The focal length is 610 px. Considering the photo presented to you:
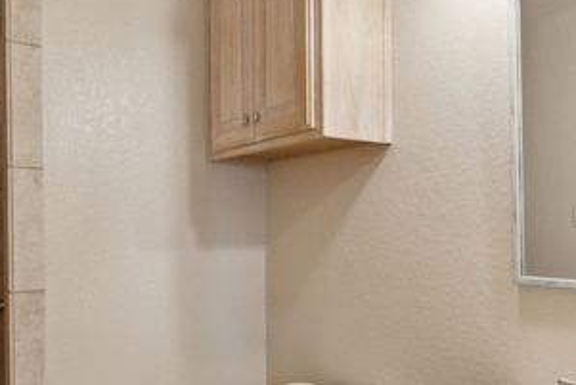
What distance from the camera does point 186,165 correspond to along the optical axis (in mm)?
2293

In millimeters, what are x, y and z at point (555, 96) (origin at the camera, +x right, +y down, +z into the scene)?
(635, -225, 1403)

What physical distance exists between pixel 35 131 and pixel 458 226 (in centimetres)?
134

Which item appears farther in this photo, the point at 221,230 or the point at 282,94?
the point at 221,230

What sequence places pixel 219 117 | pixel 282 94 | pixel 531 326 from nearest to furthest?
pixel 531 326 < pixel 282 94 < pixel 219 117

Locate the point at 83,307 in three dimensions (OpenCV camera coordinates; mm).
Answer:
(-681, 388, 2065)

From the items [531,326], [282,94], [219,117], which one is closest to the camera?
[531,326]

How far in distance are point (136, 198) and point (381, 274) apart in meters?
0.92

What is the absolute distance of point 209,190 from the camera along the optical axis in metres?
2.34

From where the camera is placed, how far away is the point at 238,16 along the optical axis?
2085 mm

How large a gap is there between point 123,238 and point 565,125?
148 cm

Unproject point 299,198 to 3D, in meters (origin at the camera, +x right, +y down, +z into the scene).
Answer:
(0.05, 0.02, 2.24)

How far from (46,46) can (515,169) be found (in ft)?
4.95

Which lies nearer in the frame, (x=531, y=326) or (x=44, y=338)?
(x=531, y=326)

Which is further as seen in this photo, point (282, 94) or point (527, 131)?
point (282, 94)

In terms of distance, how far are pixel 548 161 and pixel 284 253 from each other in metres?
1.15

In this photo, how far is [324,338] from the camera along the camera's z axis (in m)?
2.10

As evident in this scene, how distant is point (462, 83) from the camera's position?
1.61 m

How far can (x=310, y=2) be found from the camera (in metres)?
1.73

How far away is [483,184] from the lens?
60.8 inches

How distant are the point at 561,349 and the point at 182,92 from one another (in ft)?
5.14

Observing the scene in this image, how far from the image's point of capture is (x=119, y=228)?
2.15 meters

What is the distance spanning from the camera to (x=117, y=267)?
7.01 ft
